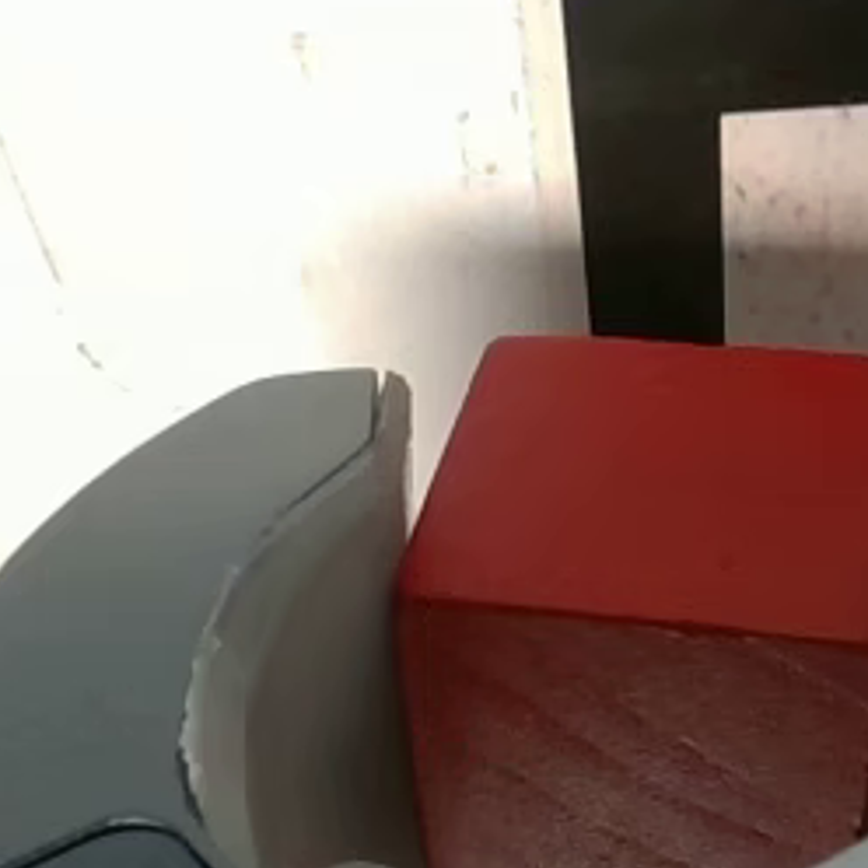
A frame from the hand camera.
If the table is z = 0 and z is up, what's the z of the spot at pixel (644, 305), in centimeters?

0.0

